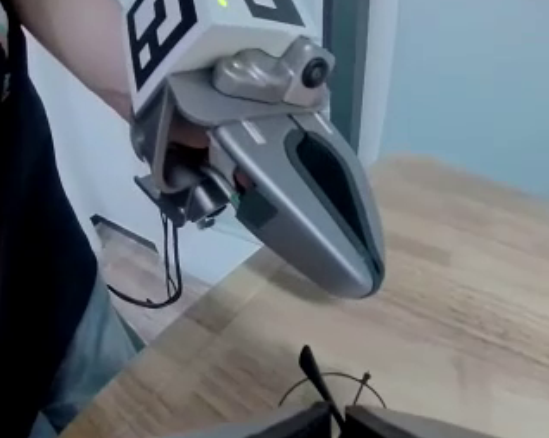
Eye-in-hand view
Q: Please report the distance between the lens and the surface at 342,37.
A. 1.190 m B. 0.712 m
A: B. 0.712 m
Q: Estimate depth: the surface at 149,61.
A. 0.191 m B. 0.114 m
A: B. 0.114 m
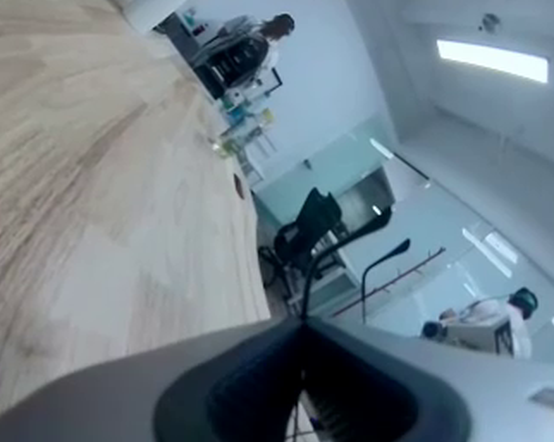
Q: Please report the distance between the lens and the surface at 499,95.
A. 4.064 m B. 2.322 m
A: B. 2.322 m
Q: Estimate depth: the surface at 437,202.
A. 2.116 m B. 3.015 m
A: B. 3.015 m
